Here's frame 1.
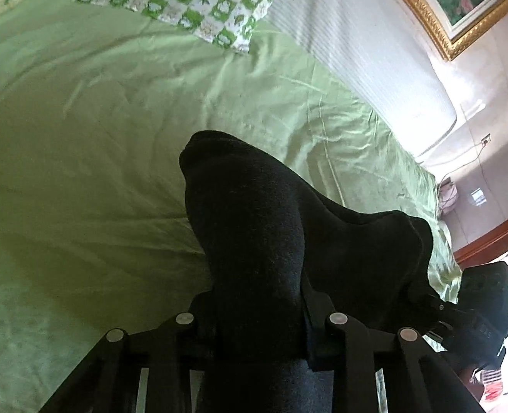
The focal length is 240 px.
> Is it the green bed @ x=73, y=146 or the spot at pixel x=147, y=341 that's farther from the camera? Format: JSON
{"answer": "green bed @ x=73, y=146"}
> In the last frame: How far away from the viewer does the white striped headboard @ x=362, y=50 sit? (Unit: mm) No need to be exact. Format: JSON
{"answer_mm": 451}
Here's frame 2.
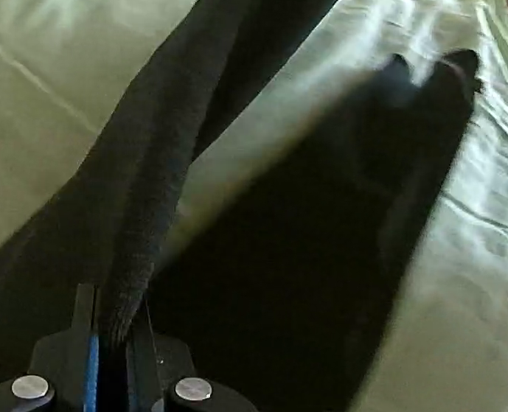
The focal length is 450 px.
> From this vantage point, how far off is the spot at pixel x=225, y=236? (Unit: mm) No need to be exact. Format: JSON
{"answer_mm": 224}
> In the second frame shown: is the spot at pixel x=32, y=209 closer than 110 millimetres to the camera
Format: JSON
{"answer": false}
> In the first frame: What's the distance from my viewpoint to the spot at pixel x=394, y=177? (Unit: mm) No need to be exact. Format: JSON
{"answer_mm": 513}
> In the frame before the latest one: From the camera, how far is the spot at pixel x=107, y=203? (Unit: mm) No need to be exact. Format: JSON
{"answer_mm": 148}
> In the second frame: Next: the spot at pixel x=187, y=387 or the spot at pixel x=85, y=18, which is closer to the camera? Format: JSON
{"answer": "spot at pixel x=187, y=387"}
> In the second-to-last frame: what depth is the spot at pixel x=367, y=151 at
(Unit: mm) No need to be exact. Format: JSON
{"answer_mm": 484}
